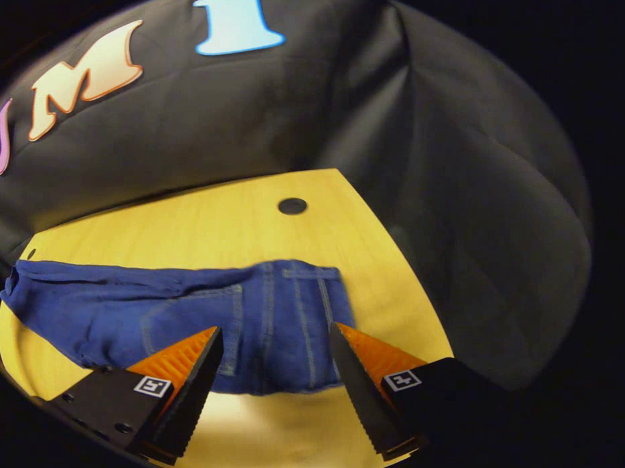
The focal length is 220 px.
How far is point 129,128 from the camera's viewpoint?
0.265 m

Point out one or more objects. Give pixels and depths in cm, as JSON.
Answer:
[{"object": "wooden table", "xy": [220, 221], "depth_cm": 35.8}]

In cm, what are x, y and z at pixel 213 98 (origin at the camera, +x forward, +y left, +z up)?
(31.0, 17.7, 31.1)

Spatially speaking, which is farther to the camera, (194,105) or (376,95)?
(376,95)

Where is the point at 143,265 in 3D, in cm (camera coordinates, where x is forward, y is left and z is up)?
(26.1, 26.5, -5.6)

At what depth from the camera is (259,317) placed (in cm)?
21.3

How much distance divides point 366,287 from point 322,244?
104 mm

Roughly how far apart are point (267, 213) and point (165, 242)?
195 millimetres

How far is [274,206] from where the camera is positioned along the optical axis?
1.325 ft

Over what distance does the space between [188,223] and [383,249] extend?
0.346 m

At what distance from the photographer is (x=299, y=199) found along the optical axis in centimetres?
42.8

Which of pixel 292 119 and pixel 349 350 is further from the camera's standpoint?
pixel 292 119

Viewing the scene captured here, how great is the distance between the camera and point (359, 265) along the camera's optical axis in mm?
307

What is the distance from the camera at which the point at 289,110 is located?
397 mm

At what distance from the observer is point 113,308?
6.98 inches

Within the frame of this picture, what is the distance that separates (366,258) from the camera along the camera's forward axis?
1.044 feet

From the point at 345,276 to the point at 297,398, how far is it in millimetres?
186
